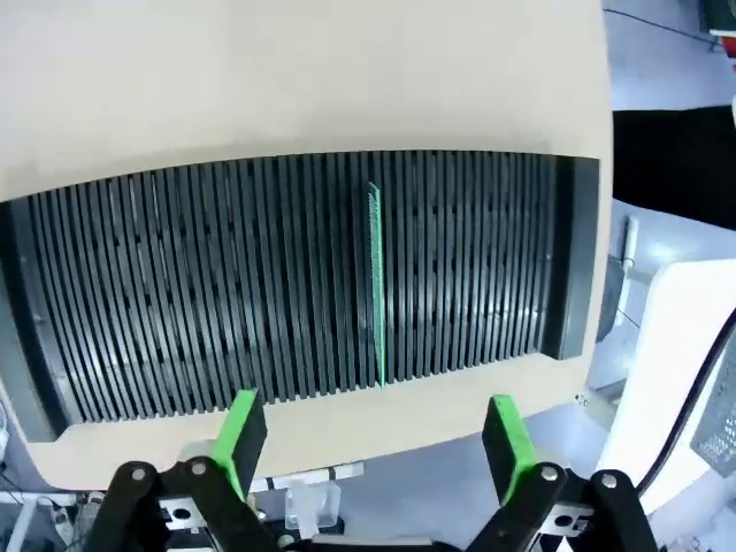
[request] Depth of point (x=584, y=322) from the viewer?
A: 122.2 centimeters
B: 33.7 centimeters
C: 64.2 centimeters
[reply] B
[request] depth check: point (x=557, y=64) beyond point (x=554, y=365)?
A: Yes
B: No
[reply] B
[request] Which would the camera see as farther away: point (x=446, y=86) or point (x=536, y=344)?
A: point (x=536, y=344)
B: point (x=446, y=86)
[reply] A
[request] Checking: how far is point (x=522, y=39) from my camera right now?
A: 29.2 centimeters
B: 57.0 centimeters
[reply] A
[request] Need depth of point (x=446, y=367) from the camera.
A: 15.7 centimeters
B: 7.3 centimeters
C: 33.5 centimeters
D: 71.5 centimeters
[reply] C
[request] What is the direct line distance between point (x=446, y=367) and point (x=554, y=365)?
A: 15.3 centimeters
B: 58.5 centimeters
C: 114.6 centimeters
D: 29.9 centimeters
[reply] A
